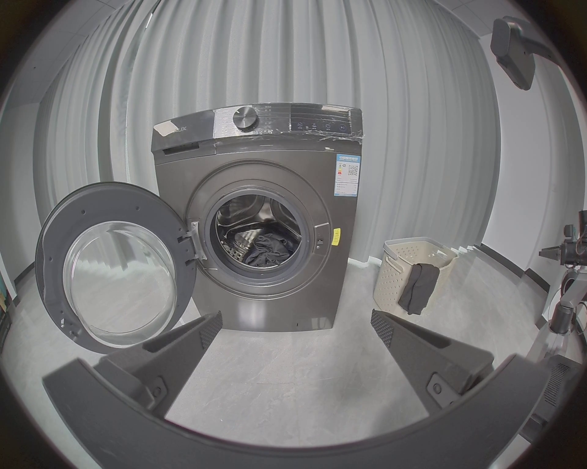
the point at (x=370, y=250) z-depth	112.1 cm.
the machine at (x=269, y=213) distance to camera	71.8 cm.
